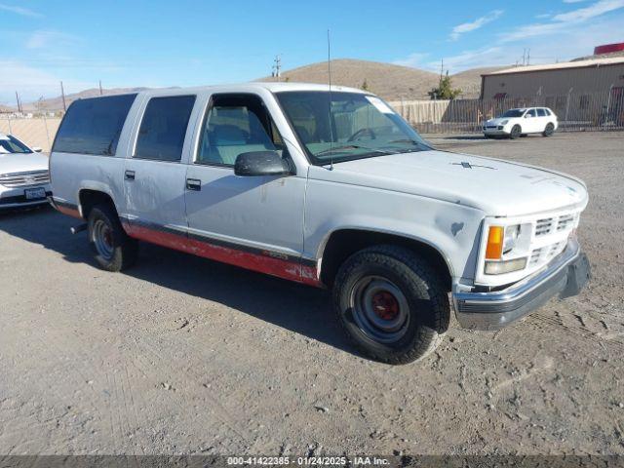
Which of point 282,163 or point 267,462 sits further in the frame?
point 282,163

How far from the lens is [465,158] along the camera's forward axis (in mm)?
4422

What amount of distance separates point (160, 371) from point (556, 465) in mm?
2552

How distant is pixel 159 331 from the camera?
4.33 meters

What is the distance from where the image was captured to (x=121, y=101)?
5625mm

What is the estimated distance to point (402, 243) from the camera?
354cm

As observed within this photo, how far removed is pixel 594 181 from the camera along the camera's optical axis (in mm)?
10703

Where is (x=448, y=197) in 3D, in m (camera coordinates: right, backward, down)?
(0.83, -3.16, -0.22)

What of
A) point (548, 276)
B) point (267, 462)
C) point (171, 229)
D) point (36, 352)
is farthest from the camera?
point (171, 229)

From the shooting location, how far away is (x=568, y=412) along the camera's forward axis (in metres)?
3.07

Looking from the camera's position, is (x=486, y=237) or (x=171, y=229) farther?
(x=171, y=229)

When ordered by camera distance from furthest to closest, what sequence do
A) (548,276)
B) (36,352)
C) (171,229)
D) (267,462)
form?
(171,229) → (36,352) → (548,276) → (267,462)

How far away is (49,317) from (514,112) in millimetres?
27372

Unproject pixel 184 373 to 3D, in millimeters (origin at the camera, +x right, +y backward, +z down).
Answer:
(-896, -3650, 985)

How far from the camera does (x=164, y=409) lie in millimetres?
3244

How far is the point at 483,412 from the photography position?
3117 millimetres

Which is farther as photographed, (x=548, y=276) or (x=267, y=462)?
(x=548, y=276)

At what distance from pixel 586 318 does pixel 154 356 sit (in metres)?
3.45

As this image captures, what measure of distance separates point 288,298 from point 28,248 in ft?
14.3

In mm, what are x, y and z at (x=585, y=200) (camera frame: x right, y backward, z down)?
(2043, -3873, -251)

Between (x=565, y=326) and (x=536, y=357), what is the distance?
62 centimetres

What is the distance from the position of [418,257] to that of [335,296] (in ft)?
2.35

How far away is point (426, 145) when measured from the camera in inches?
189
